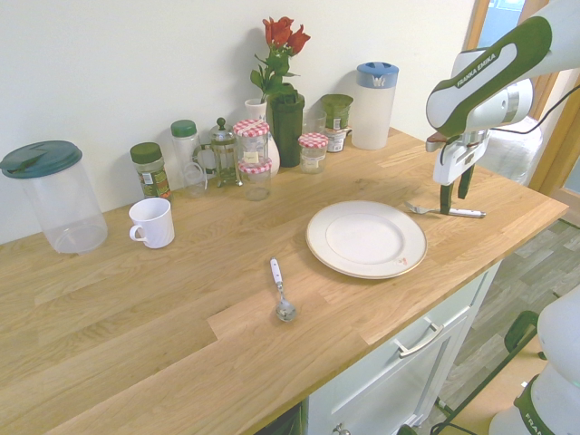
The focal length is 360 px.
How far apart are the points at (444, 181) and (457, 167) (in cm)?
4.6
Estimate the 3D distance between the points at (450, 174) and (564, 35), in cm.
33.9
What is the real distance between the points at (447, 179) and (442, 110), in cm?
17.8
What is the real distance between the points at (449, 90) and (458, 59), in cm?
13.6
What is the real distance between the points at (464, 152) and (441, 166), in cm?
7.5
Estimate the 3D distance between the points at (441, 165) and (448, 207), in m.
0.130
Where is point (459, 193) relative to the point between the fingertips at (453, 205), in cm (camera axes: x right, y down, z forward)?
2.3, -3.0, 2.0
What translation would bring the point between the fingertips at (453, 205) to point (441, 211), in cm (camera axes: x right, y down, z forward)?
-3.9, 1.6, -2.4
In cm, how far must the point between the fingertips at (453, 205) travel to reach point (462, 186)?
5.3
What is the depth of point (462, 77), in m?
0.563
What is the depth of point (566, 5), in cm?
42.3
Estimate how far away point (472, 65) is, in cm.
54.2
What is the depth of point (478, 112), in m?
0.599
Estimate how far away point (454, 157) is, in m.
0.725
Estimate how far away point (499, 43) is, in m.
0.491
